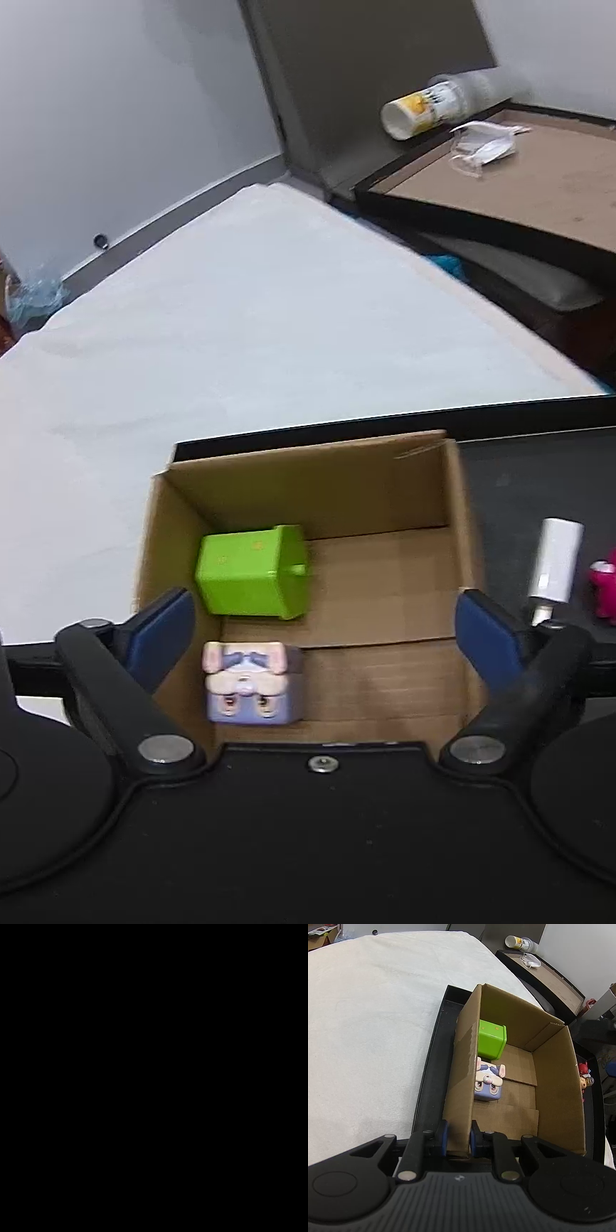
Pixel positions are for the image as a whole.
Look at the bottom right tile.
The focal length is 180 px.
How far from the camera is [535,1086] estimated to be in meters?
0.271

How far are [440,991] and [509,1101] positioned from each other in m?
0.229

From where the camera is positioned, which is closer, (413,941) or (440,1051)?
(440,1051)

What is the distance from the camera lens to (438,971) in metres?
0.325

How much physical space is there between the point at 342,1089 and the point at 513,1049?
0.262m

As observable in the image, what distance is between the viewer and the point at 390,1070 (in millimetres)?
213

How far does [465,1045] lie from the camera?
16.9 cm

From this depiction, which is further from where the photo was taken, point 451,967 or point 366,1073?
point 451,967

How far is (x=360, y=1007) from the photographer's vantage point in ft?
0.758

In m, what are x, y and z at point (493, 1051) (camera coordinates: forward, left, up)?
(0.225, -0.040, 0.035)

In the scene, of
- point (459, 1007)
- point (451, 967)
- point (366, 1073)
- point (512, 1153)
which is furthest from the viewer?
point (451, 967)

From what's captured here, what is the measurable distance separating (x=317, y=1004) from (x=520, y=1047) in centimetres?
36.1

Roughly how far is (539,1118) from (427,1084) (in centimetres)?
16.9

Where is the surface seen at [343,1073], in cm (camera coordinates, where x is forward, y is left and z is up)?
(18.8, 15.0, 0.7)

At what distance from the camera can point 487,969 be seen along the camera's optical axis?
1.291 ft

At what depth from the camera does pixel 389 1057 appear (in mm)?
219

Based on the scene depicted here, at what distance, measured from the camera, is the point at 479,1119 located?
21.1 cm
